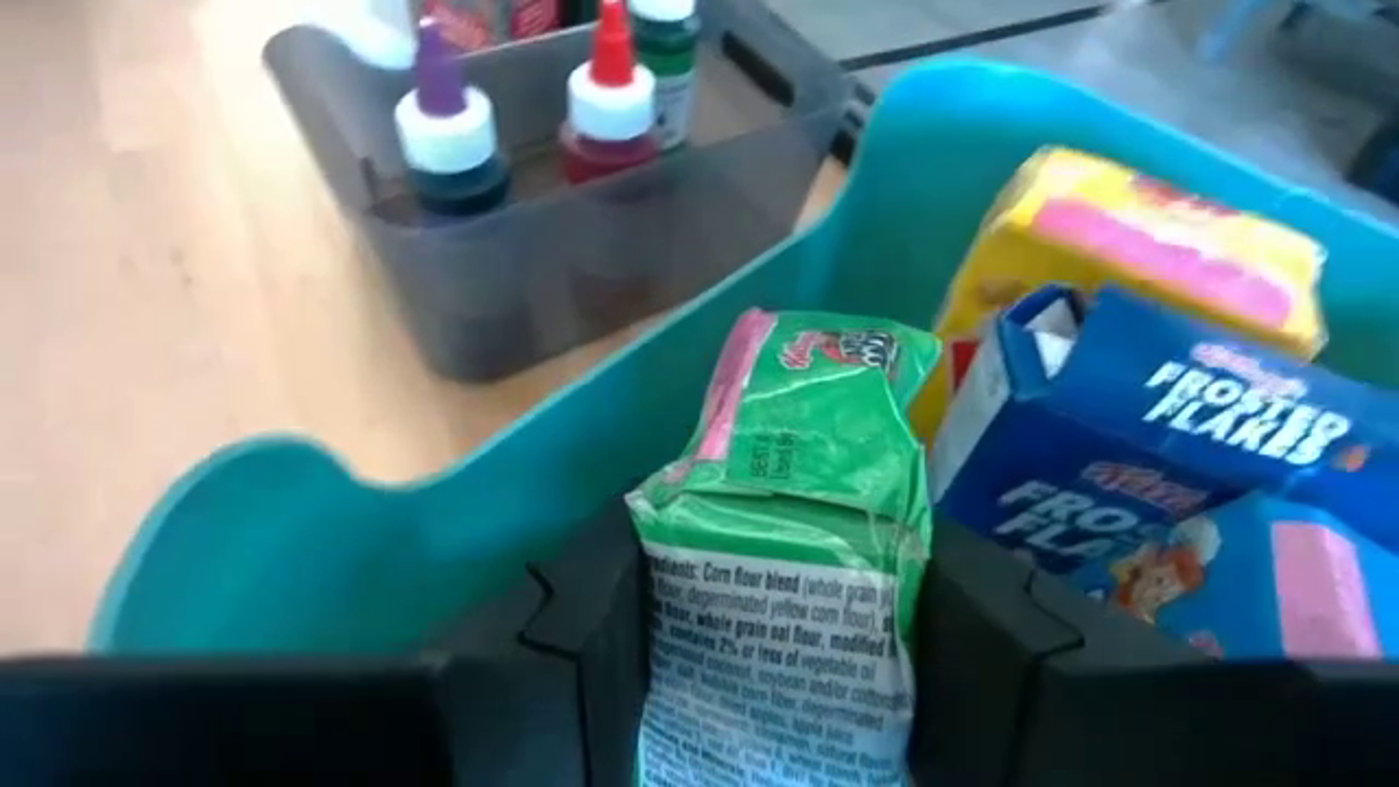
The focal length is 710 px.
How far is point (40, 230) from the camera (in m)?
0.301
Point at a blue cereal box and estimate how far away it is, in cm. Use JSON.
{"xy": [1129, 416], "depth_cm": 13.0}
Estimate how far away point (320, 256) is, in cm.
30.7
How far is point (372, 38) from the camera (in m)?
0.286
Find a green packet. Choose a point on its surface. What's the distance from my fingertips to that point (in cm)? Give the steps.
Where the fingertips would meet: pixel (764, 509), depth ≈ 10.9 cm
Green packet: pixel (783, 517), depth ≈ 8.2 cm
Forward = object depth − fingertip depth = 8.2 − 10.9 = -2.7 cm
Right of the fingertips ≈ 0.0 cm
Down from the fingertips ≈ -0.4 cm
Total distance = √(forward² + right² + down²) = √((-2.7)² + 0.0² + (-0.4)²) = 2.7 cm
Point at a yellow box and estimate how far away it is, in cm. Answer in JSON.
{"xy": [1089, 226], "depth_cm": 15.9}
